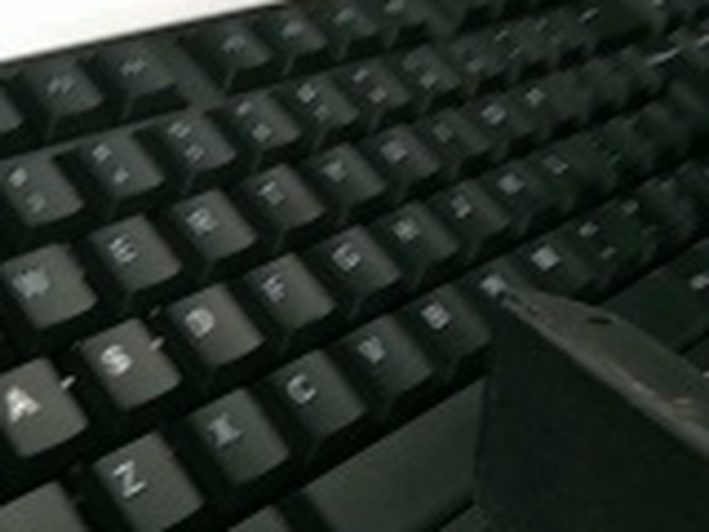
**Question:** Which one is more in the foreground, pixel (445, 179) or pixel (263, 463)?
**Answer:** pixel (263, 463)

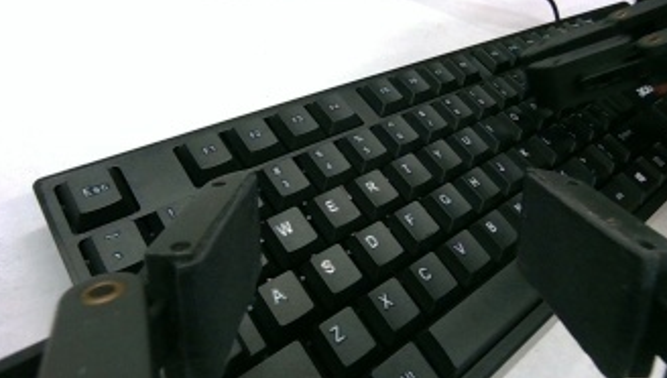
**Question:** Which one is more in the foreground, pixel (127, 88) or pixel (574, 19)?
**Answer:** pixel (127, 88)

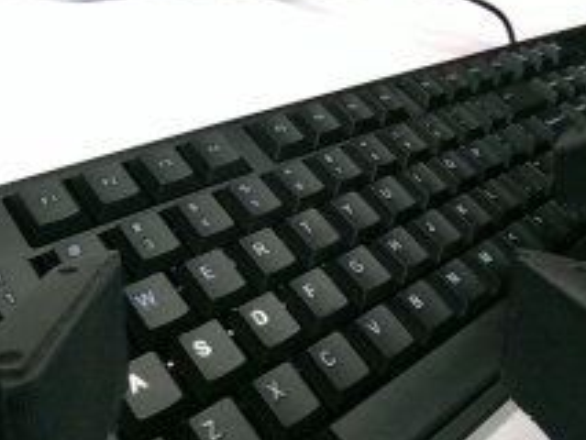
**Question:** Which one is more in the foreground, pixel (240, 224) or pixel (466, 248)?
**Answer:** pixel (240, 224)

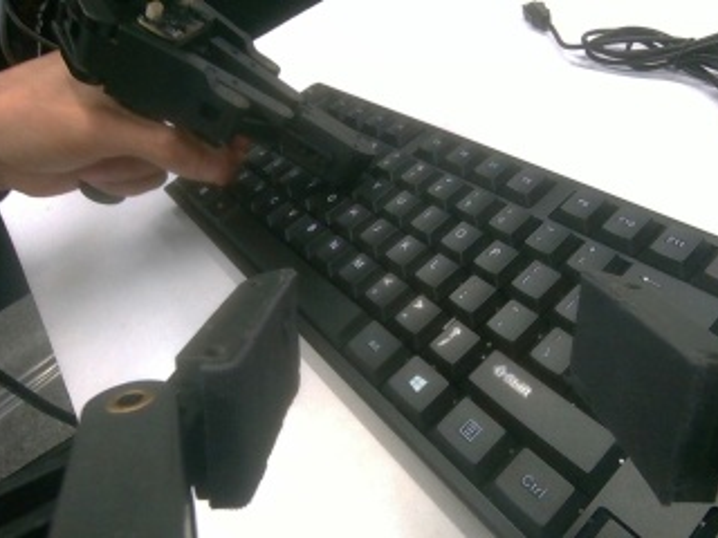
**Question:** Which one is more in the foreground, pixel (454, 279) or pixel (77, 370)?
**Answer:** pixel (454, 279)

